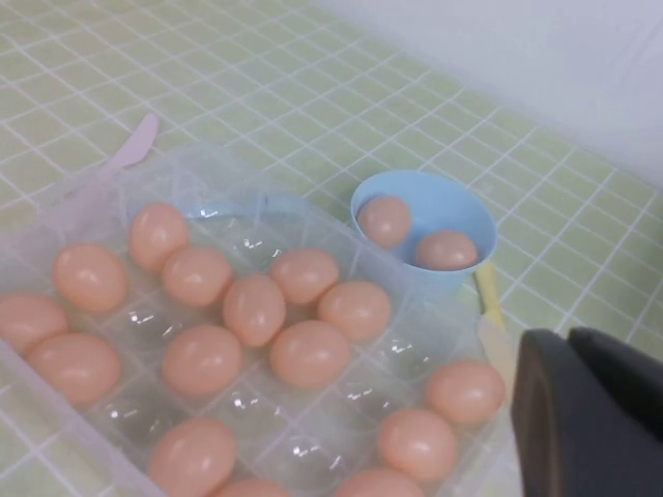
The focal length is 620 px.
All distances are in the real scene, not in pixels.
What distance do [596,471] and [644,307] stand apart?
0.510 meters

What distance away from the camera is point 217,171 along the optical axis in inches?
19.63

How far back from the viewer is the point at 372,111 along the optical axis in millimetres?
666

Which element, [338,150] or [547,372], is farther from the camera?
[338,150]

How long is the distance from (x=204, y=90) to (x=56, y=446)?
15.72 inches

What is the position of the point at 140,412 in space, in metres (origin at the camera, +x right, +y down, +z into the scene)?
(-0.113, 0.097, 0.389)

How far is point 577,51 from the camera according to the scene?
63.3cm

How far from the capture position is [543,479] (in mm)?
70

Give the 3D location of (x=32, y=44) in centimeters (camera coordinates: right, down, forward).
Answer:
(-30.5, -22.3, 66.4)

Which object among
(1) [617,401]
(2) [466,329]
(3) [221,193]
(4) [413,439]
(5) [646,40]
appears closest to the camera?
(1) [617,401]

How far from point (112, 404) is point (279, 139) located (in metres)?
0.315

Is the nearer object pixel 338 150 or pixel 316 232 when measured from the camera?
pixel 316 232

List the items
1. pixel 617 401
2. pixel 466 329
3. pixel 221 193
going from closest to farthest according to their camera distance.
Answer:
pixel 617 401, pixel 466 329, pixel 221 193

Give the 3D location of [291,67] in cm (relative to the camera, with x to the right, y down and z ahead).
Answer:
(-3.5, -21.1, 70.3)

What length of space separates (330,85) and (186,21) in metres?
0.197

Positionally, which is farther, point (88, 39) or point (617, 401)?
point (88, 39)

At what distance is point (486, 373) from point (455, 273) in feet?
0.270

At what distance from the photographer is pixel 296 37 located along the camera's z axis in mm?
749

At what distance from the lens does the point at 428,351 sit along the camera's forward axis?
443mm

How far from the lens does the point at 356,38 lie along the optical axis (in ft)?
2.529

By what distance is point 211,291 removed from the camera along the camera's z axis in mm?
424

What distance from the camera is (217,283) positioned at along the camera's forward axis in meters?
0.425

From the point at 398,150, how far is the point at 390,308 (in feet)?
0.755
